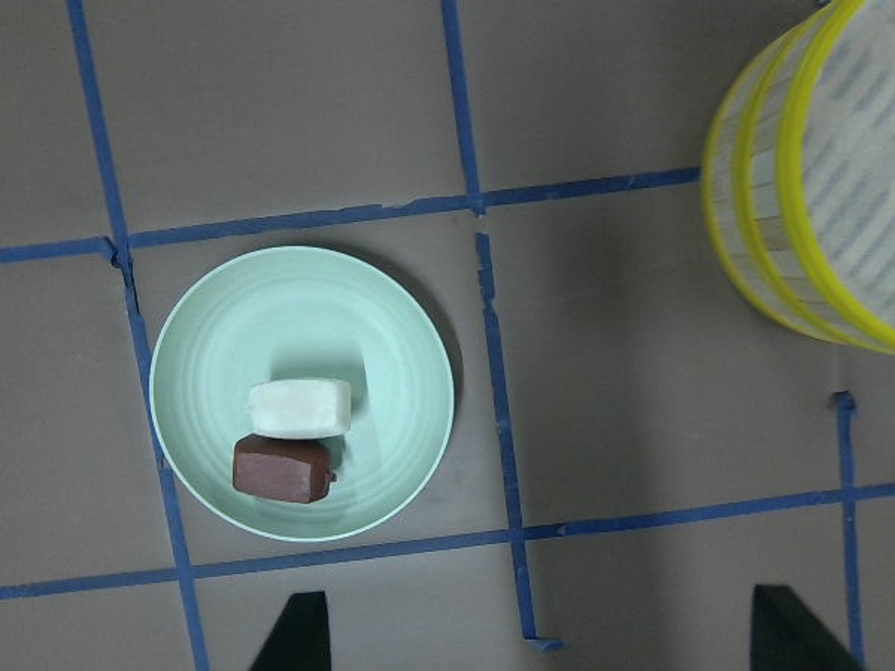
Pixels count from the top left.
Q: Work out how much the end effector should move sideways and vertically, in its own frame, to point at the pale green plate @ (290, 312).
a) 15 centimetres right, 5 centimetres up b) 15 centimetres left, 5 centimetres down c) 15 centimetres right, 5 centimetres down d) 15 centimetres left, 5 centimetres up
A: d
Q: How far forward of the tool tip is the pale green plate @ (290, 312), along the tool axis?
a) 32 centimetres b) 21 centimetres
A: a
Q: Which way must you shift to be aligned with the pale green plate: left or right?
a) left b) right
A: a
